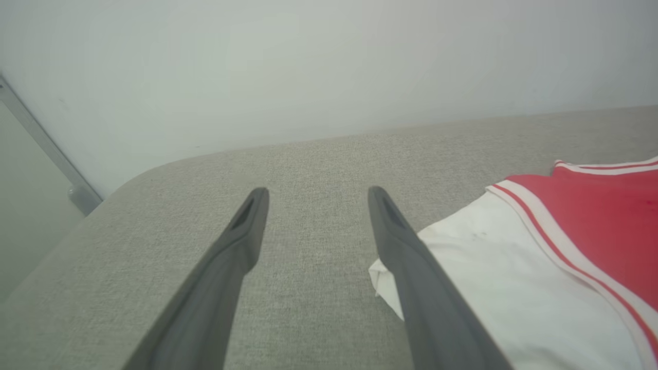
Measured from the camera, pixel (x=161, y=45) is 16 inches away.
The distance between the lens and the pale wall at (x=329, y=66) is 17 inches.
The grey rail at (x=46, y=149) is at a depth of 21 inches.
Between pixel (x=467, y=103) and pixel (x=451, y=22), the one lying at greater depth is pixel (x=467, y=103).
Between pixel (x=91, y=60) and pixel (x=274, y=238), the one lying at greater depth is pixel (x=91, y=60).
